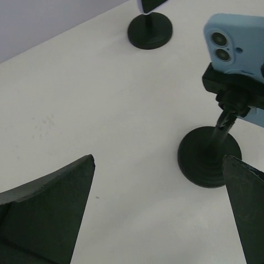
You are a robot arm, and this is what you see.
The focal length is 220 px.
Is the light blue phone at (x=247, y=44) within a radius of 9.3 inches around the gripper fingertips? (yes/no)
Yes.

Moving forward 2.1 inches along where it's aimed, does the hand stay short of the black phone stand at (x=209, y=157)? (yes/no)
Yes.

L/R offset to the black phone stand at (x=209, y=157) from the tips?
Right 3.4 inches.

